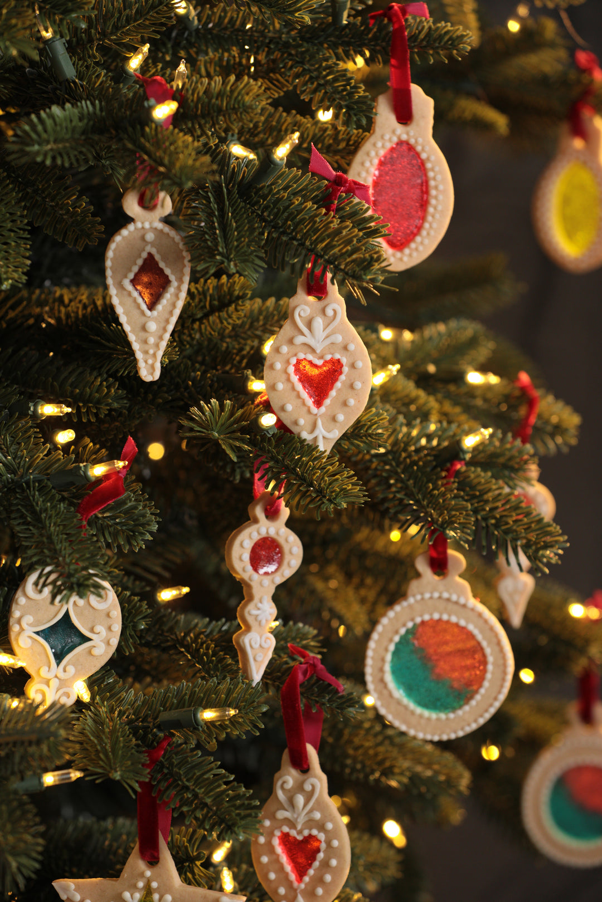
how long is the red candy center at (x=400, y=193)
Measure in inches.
2.5 inches
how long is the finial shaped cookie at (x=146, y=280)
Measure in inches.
3.7 inches
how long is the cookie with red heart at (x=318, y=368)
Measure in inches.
3.6 inches
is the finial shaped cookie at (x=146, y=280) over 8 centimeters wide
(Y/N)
N
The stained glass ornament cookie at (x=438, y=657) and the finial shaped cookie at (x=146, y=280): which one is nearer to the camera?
The finial shaped cookie
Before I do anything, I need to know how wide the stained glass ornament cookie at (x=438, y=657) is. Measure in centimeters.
8.8 centimeters
